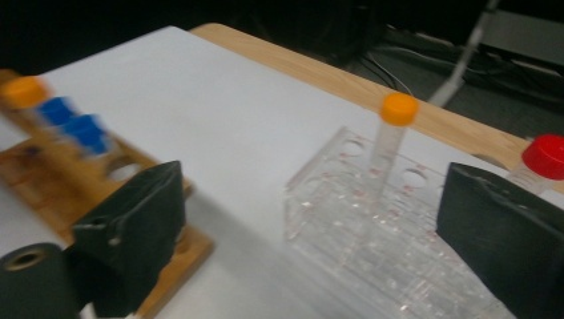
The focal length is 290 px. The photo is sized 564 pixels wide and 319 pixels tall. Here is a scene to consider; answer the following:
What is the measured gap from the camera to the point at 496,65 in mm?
1620

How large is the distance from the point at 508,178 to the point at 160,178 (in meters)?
0.176

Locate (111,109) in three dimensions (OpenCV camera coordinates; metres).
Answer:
(-0.216, -0.063, 0.364)

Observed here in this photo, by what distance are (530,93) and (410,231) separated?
1.800m

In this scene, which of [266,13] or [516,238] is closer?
[516,238]

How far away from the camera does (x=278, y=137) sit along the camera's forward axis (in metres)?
0.329

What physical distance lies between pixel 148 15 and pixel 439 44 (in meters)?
1.717

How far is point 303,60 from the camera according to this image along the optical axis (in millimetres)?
495

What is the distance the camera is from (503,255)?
0.067 metres

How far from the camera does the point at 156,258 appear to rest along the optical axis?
0.070 metres

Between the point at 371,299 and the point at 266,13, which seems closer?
the point at 371,299

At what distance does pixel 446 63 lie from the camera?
1.702 metres

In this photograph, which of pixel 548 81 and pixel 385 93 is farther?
pixel 548 81

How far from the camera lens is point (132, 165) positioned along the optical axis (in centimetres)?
18.4

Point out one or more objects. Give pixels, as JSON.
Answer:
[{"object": "clear rack", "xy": [373, 219]}]

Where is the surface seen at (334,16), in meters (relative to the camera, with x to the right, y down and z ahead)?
(0.258, -0.695, 1.405)

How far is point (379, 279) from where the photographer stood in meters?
0.217

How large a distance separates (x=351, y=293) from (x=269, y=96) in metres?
0.259
